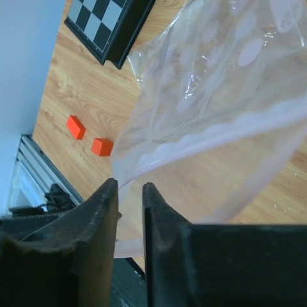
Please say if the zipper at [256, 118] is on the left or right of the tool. right
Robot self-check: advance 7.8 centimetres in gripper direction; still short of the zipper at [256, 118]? yep
